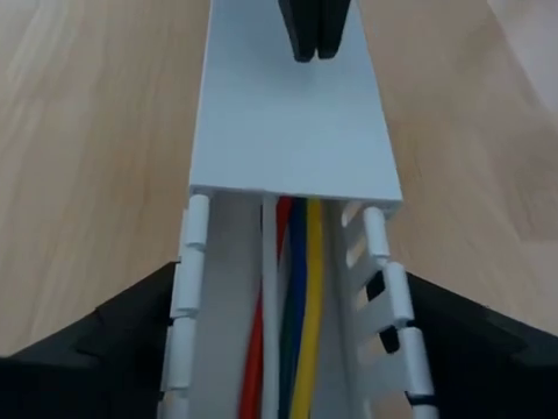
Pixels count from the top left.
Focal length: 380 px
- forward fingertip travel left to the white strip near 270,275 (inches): 0.4
